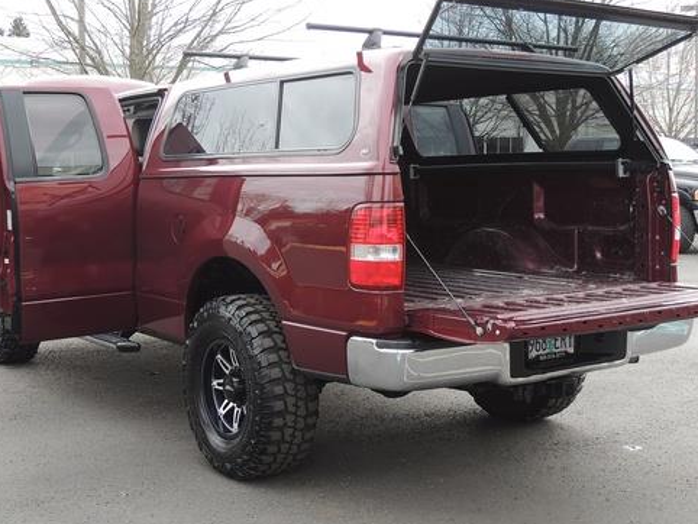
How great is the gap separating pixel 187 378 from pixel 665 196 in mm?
2684

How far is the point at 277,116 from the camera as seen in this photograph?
4.54m

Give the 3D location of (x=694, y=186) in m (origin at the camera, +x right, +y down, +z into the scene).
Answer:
(5.50, -1.21, 14.77)

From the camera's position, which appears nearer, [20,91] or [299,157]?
[299,157]

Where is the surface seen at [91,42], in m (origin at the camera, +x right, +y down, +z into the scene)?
(-4.19, -3.57, 14.91)

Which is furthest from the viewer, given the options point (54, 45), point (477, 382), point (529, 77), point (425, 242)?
point (54, 45)

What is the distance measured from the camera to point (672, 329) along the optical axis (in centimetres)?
460

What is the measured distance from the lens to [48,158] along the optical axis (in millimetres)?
5452

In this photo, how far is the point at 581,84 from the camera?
16.7 feet

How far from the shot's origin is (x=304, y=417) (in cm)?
434

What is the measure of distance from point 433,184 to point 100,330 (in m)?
2.34

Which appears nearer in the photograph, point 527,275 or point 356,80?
point 356,80

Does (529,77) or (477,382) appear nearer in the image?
(477,382)

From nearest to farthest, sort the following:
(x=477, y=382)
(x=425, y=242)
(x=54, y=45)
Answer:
(x=477, y=382), (x=425, y=242), (x=54, y=45)

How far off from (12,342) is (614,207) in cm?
441

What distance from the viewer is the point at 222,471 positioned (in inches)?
182

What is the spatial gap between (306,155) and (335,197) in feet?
1.21

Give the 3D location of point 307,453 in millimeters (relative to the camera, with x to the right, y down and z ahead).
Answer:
(-197, 914, 4439)

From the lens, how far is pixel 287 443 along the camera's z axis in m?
4.33

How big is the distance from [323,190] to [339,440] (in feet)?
6.03

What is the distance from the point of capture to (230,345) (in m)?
4.51

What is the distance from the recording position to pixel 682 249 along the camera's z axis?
46.5ft

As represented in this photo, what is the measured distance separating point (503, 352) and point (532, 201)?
6.06 ft
